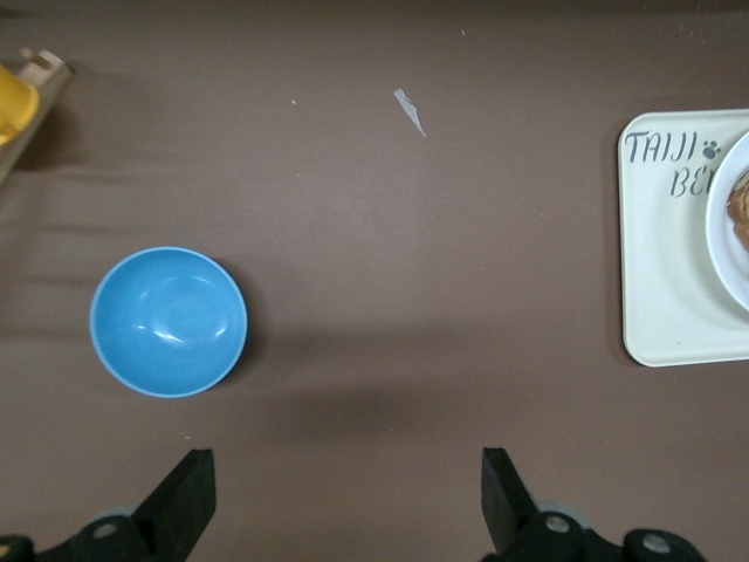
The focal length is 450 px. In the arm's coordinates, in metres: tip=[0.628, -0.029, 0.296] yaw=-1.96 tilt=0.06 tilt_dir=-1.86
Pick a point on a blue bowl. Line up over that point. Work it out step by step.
Blue bowl: at (167, 307)
Spot straight below the gripper: (351, 323)
Offset right in the image ≈ -0.177 m
Offset up in the image ≈ 0.023 m
Image right, in the arm's axes = (cos(yaw), sin(yaw)) = (cos(-1.96), sin(-1.96)) = (-0.379, -0.925)
Image up, in the arm's axes = (-sin(yaw), cos(yaw)) = (0.925, -0.379)
Move = offset right × image right + offset up × image up = -0.177 × (-0.379, -0.925) + 0.023 × (0.925, -0.379) = (0.088, 0.155) m
Target = tip + move = (0.628, -0.029) + (0.088, 0.155) = (0.716, 0.126) m
Distance to move = √(0.088² + 0.155²) = 0.178 m
Lined up before moving (within 0.02 m)? 0.178 ≥ 0.02, so no
